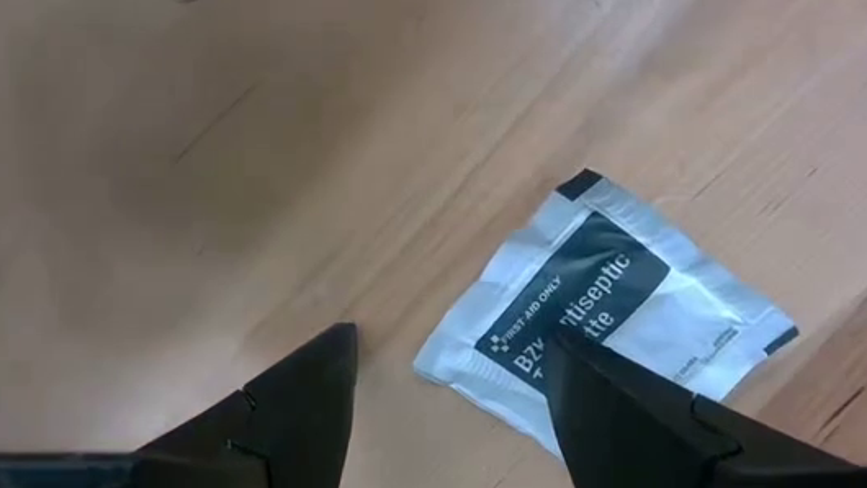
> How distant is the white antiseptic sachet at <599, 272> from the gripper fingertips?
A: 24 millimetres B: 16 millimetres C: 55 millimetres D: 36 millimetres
D
